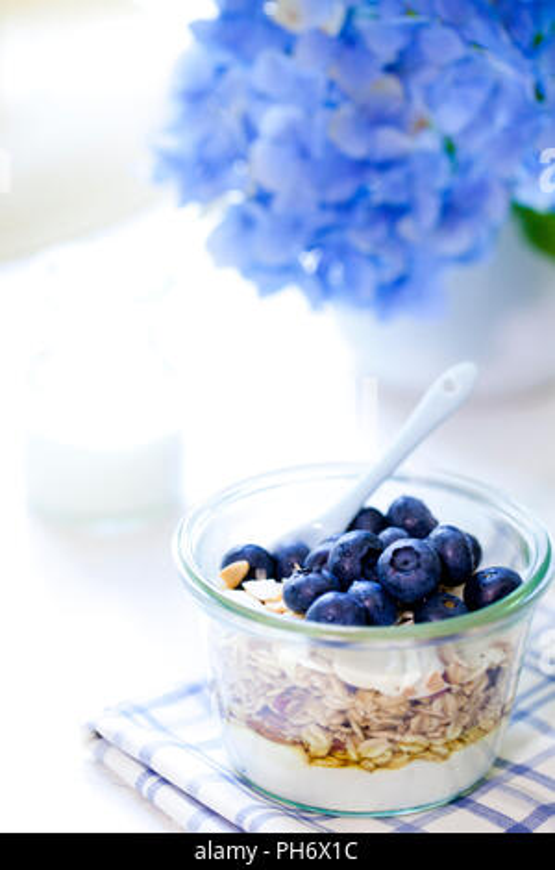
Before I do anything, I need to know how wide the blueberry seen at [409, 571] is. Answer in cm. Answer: 1.8
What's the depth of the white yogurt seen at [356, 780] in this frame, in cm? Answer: 55.8
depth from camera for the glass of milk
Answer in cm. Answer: 73.6
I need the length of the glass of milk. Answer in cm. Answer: 8.0
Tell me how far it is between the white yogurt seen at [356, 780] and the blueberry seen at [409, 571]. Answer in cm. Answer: 6.0
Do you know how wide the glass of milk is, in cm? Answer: 5.6
